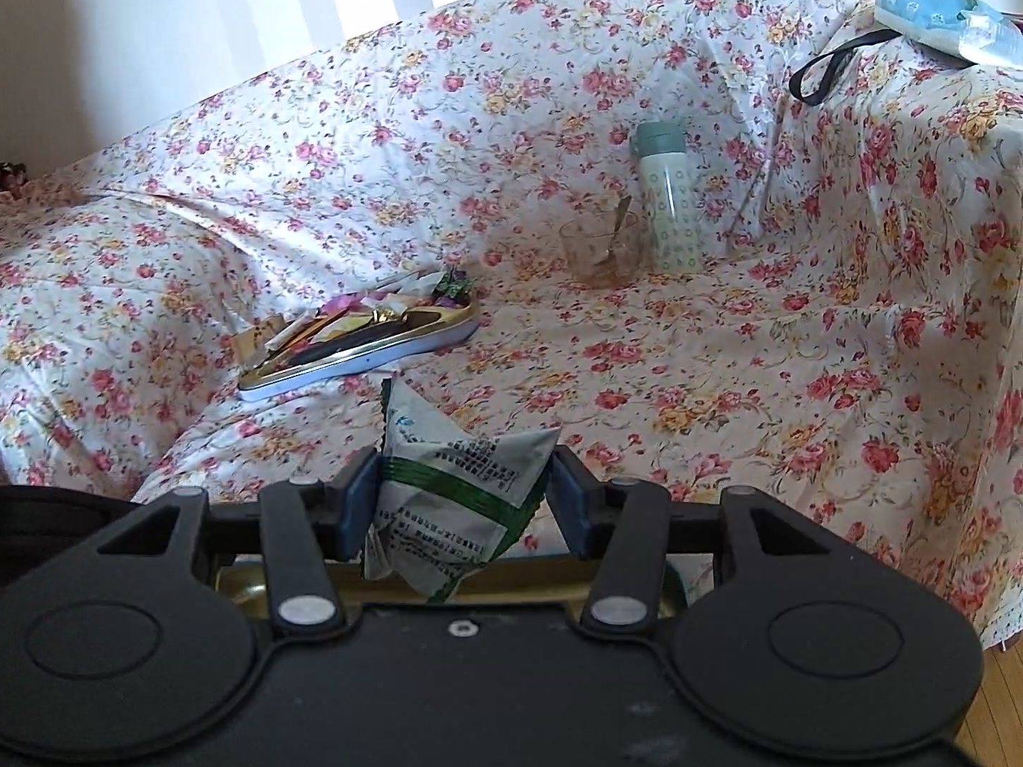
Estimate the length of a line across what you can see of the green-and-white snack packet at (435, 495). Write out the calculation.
Real span: about 3.7 cm
Opposite edges: (382, 478), (527, 525)
Apparent span = sqrt((527 - 382)^2 + (525 - 478)^2) = 152 px
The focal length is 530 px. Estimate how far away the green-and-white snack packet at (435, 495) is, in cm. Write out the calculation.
Distance from the camera = focal length * real span / apparent span = 530 * 3.7 / 152 = 12.9 cm
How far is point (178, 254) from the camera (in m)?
0.660
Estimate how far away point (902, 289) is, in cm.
30.2
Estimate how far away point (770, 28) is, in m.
0.498
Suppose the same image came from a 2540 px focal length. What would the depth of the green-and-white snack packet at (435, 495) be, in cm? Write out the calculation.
Distance from the camera = focal length * real span / apparent span = 2540 * 3.7 / 152 = 61.8 cm
